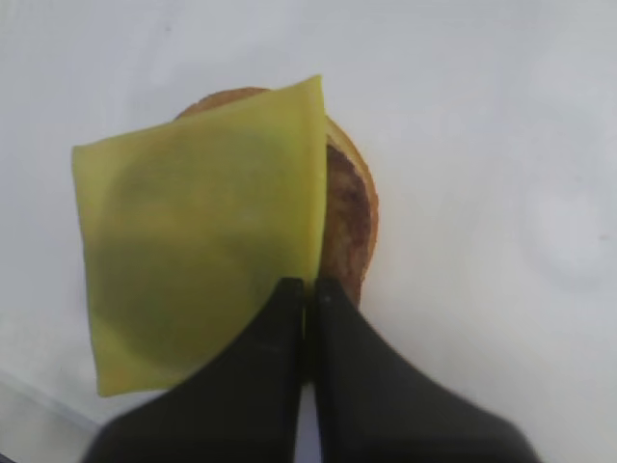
Are the camera and the patty at <347, 218> separated by more than 0.1 meters?
a) Yes b) No
a) Yes
Which is closer to where the photo was taken from, the cheese slice at <198, 226> or pixel <238, 68>?
a) the cheese slice at <198, 226> b) pixel <238, 68>
a) the cheese slice at <198, 226>
Is pixel <408, 381> nearer the camera than pixel <247, 106>, or is it the reverse?
a) pixel <247, 106> b) pixel <408, 381>
b) pixel <408, 381>
Need depth of pixel <464, 267> from the camera.
a) 0.30 meters b) 0.17 meters
b) 0.17 meters
Which one is closer up, pixel <126, 51> or pixel <421, 95>?
a) pixel <126, 51> b) pixel <421, 95>
b) pixel <421, 95>
